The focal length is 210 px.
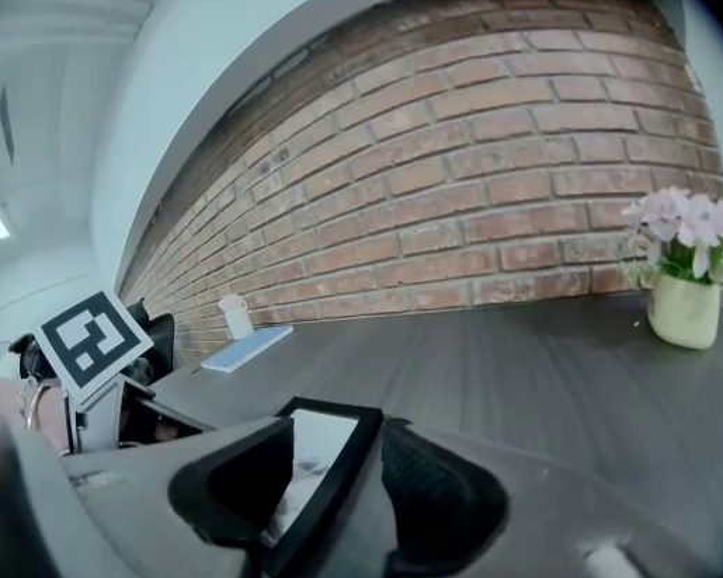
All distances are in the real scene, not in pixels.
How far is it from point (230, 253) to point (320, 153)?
0.449 meters

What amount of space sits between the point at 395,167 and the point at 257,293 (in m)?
0.540

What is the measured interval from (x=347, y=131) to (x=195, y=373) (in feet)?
2.112

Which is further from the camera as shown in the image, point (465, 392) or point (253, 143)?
point (253, 143)

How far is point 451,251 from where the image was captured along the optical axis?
398 mm

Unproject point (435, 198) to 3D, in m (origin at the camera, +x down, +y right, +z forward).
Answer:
(-0.171, 0.141, 0.385)

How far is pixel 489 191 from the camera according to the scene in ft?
1.130

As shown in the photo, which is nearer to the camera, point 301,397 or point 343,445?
point 343,445

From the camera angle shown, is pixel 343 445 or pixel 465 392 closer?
pixel 343 445

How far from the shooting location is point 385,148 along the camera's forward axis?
392 mm

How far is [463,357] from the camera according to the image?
0.256m

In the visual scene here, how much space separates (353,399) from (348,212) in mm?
379

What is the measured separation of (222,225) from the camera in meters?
0.631

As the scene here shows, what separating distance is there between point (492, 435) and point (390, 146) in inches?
18.61

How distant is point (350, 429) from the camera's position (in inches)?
6.65

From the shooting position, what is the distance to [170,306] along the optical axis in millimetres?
1027

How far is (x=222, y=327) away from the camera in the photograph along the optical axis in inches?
31.44

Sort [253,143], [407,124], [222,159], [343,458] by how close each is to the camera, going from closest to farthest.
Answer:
[343,458] < [407,124] < [253,143] < [222,159]

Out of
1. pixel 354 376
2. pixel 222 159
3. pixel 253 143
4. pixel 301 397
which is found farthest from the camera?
pixel 222 159

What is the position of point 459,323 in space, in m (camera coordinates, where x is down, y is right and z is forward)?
(0.057, 0.172, 0.354)

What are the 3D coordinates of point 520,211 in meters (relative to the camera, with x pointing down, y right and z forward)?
(-0.142, 0.282, 0.331)

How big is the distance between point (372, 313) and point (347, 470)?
0.381 meters

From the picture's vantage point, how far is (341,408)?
198 millimetres
